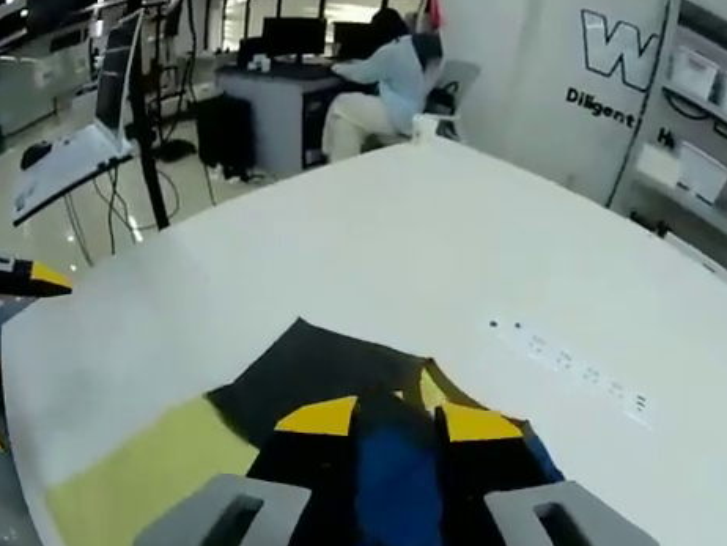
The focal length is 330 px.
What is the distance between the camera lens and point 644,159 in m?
1.200

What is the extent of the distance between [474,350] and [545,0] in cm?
255.4

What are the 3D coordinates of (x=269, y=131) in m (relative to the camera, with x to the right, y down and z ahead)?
(-0.669, -0.970, 2.108)

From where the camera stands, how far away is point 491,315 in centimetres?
40.0

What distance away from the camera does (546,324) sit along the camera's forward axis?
0.389m

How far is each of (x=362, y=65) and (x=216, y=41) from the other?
15.980 ft

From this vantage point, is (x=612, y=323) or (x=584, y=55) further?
(x=584, y=55)

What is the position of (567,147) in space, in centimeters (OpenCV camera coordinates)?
(146.6, -90.1, 196.1)

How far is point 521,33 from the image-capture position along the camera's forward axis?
163.4cm

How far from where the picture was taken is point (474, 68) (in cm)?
162.9

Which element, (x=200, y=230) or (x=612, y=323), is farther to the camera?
(x=200, y=230)

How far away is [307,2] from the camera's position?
3259mm

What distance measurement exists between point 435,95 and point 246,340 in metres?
2.035

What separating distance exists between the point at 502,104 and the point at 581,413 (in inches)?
90.29

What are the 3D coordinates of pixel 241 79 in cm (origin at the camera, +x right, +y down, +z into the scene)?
(-93.3, -139.5, 203.6)

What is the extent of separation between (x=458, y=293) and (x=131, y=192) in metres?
2.622

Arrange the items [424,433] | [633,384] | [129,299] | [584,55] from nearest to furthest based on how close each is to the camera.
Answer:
[424,433], [633,384], [129,299], [584,55]

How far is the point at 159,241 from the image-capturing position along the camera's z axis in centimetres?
46.7

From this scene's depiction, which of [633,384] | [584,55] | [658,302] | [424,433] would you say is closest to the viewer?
[424,433]

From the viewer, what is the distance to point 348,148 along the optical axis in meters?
1.978

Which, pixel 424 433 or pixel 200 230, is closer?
pixel 424 433

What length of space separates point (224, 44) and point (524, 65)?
5.252 metres

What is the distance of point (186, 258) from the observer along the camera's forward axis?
0.441 m
